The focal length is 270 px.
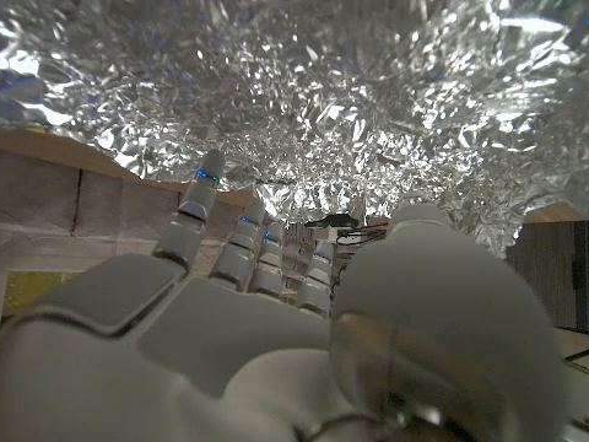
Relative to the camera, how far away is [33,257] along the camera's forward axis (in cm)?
46.4

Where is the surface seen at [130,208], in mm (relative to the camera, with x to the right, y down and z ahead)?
(-344, -25, 558)

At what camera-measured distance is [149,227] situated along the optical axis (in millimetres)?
573

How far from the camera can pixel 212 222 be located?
65.0 centimetres

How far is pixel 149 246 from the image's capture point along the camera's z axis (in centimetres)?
56.7

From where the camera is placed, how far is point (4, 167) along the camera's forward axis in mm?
457

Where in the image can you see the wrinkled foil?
(291, 97)

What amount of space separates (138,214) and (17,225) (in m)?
0.19

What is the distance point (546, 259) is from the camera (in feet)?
6.25

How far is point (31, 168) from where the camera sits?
47.7cm

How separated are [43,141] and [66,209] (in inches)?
6.04

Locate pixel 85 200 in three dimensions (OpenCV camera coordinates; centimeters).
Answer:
(-40.8, -3.6, 51.6)

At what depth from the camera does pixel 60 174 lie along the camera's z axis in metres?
0.50

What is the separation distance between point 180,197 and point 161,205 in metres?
0.05
